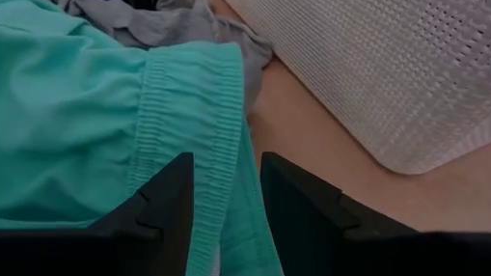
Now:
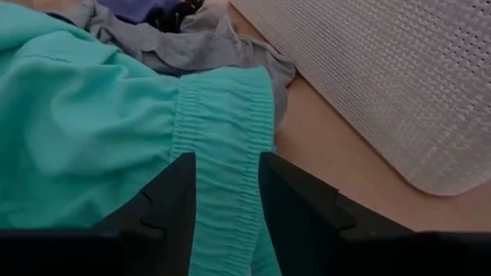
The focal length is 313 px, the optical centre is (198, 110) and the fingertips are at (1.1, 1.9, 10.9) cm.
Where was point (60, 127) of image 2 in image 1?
[19, 100]
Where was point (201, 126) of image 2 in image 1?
[167, 100]
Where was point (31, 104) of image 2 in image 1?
out of view
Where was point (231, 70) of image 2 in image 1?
[201, 44]
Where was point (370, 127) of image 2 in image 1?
[342, 108]
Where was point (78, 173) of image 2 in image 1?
[39, 148]
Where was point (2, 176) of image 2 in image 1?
out of view
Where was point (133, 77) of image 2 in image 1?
[98, 48]
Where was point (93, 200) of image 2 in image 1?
[56, 177]
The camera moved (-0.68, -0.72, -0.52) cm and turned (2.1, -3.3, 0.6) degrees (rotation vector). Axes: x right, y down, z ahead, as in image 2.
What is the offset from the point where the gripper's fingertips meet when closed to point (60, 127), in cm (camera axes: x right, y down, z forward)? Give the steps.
Match in image 1: (19, 100)
Lens distortion: small
With the camera's turn undone = (19, 100) rotated by (-2.1, 3.3, -0.6) degrees = (42, 113)
Shift in x = 42 - 60 = -18 px
Pixels from centre = 42 - 198 = -156 px
Depth = (focal length * move right - pixels from centre * move ahead) / shift = (313 * (-0.68) - (-156) * (-0.52)) / (-18) = (-212.84 - 81.12) / (-18) = -293.96 / (-18) = 16.3 cm
Right of the camera = (x - centre x) * depth / focal length = (60 - 198) * 16.3 / 313 = -7.2 cm
Down from the camera = (y - centre y) * depth / focal length = (127 - 110) * 16.3 / 313 = 0.9 cm
From the fingertips = (right, down, depth) - fingertips = (-7.2, 0.9, 16.3) - (1.1, 1.9, 10.9) = (-8.3, -1.0, 5.4) cm
Between the fingers? no
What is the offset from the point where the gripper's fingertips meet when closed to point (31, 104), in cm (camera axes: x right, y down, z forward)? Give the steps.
Match in image 1: out of view, so can't triangulate
Estimated depth ~ 17.0 cm
Right of the camera = (x - centre x) * depth / focal length = (31 - 198) * 17.0 / 313 = -9.1 cm
Down from the camera = (y - centre y) * depth / focal length = (104 - 110) * 17.0 / 313 = -0.3 cm
From the fingertips = (right, down, depth) - fingertips = (-9.1, -0.3, 17.0) - (1.1, 1.9, 10.9) = (-10.2, -2.2, 6.1) cm
Between the fingers? no
